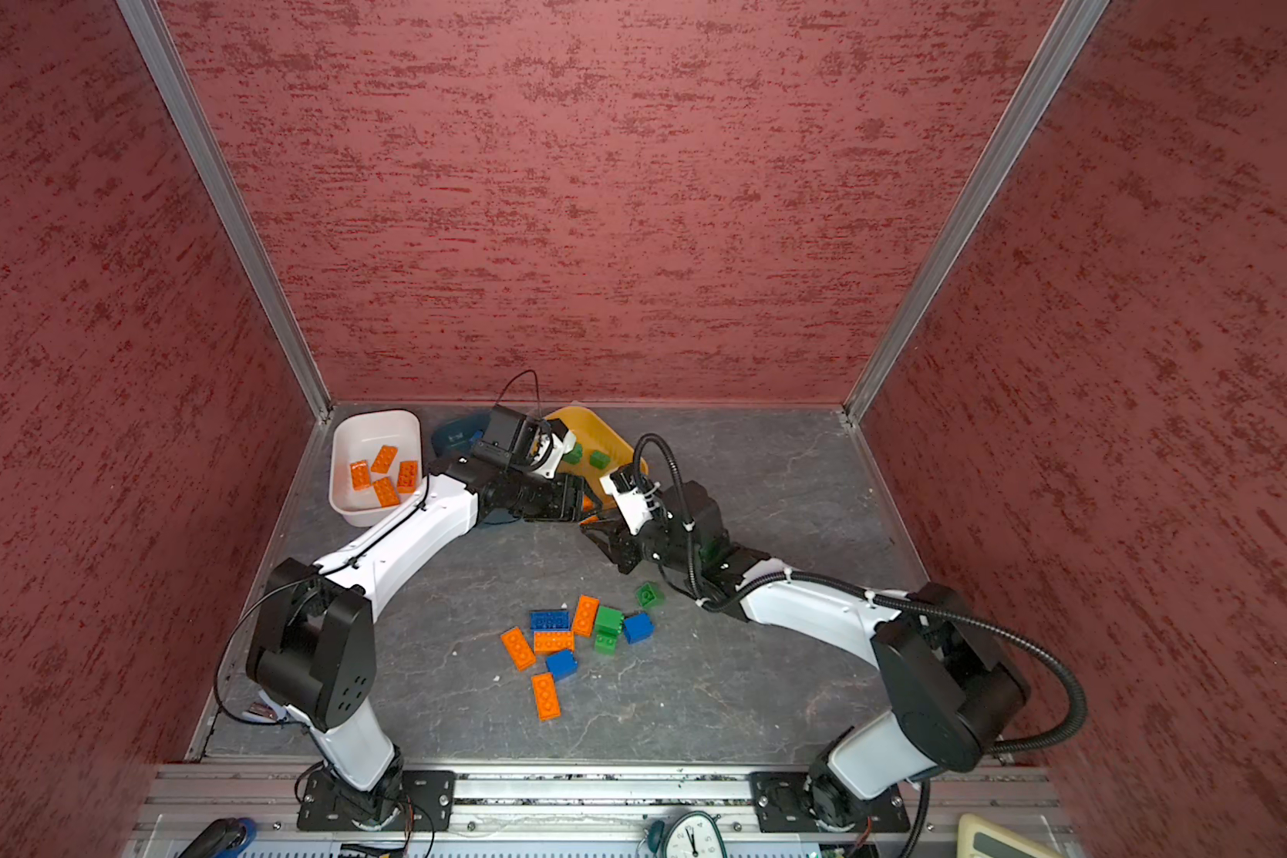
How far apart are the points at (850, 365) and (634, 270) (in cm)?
53.2
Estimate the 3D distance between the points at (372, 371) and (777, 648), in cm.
95.9
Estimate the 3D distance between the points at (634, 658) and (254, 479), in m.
0.75
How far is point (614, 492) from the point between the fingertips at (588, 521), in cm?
11.2
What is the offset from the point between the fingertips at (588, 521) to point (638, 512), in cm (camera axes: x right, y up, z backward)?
6.4, 2.3, 9.1
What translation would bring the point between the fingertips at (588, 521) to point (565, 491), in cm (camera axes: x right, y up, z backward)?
-3.6, 5.3, 10.6
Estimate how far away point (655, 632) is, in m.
0.92
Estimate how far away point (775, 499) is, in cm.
108.8
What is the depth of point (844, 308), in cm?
107.3
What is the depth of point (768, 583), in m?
0.61
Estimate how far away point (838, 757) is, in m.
0.64
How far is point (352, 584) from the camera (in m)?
0.48
